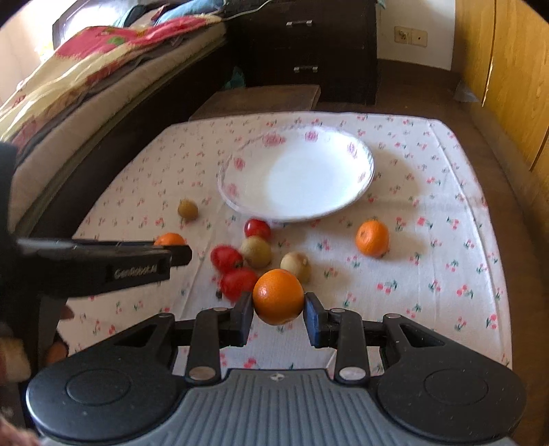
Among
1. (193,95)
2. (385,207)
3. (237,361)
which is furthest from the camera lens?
(193,95)

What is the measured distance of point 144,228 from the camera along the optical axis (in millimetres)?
316

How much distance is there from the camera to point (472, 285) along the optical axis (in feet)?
0.635

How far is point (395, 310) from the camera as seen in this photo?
20.3cm

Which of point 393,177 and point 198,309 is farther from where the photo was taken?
point 393,177

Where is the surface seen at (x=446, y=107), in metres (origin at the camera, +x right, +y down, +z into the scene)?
(0.791, -0.613, 0.882)

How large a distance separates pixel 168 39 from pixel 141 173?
491 millimetres

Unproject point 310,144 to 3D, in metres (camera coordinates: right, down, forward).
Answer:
(0.048, -0.134, 0.349)

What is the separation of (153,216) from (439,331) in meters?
0.365

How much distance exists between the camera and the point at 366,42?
0.691 m

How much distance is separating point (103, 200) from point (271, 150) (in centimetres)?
30.4

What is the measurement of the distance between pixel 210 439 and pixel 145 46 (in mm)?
747

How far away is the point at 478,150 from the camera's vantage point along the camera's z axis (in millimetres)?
689

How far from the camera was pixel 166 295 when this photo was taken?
0.825ft

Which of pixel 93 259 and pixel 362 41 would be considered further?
pixel 362 41

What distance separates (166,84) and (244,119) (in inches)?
11.86

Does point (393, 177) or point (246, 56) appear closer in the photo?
point (393, 177)

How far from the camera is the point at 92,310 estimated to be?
24.7 cm

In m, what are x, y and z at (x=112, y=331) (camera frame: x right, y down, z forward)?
(-0.183, 0.103, 0.229)

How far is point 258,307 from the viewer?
0.136 metres

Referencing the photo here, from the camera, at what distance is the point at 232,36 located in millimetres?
771

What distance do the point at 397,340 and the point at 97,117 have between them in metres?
0.569

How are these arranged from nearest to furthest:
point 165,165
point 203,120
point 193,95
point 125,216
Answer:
point 125,216 → point 165,165 → point 203,120 → point 193,95
